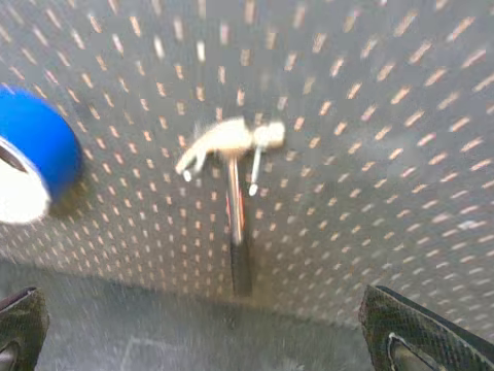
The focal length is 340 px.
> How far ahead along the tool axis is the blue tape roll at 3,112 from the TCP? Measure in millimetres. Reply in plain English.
That'd be 152 mm.
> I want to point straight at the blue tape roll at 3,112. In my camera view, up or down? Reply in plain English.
Needs to go up.
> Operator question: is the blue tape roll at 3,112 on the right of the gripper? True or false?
False.
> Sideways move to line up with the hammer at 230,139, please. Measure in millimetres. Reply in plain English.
Roughly 15 mm to the right for the hammer at 230,139.
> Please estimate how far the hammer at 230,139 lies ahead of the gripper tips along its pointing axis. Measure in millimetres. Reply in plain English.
Something like 147 mm.
